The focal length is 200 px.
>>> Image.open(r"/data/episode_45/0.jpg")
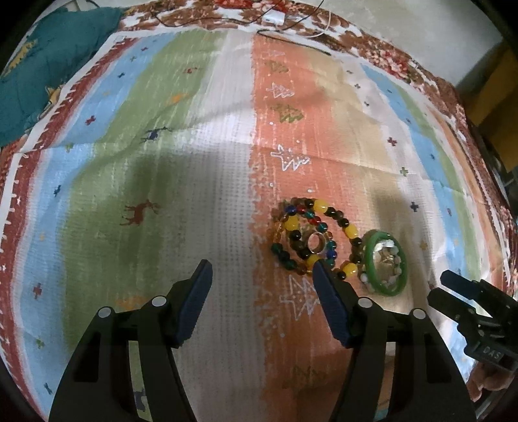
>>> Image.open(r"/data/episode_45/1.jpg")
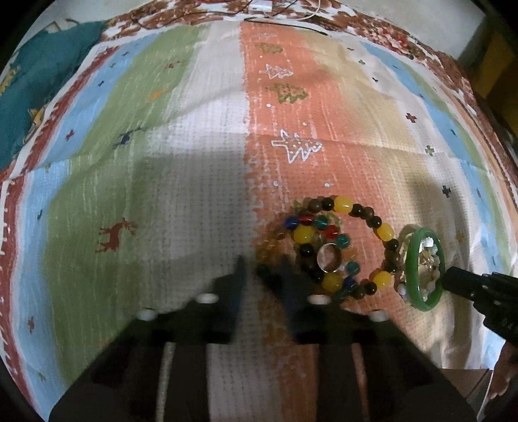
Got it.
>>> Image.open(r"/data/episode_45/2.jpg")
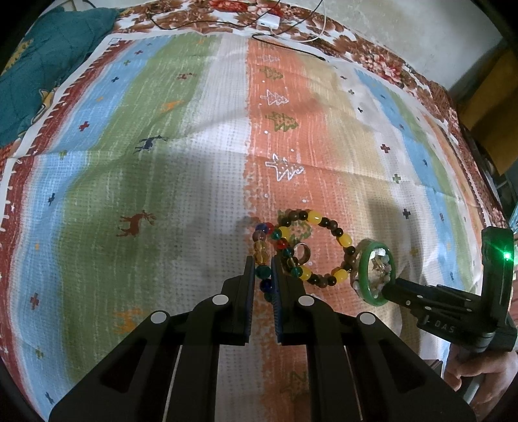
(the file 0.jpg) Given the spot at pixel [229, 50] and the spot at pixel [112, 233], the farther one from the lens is the spot at pixel [229, 50].
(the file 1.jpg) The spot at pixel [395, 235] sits 13cm from the camera.
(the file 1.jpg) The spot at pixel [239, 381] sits 9cm from the camera.
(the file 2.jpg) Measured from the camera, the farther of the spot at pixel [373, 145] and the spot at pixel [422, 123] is the spot at pixel [422, 123].
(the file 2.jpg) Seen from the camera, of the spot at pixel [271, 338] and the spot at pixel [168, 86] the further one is the spot at pixel [168, 86].
